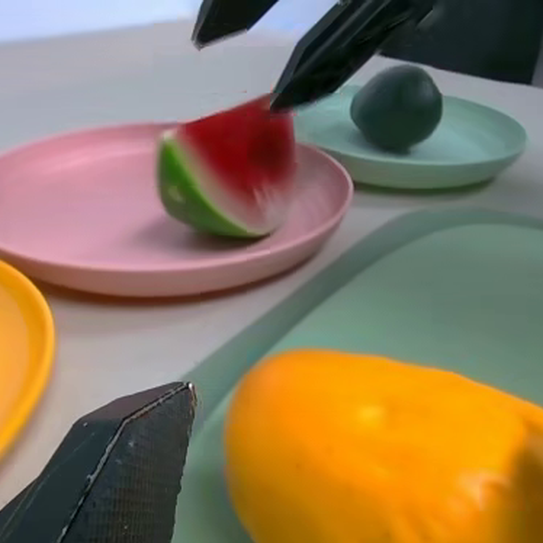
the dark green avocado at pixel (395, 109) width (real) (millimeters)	56
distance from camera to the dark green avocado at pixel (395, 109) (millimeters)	371
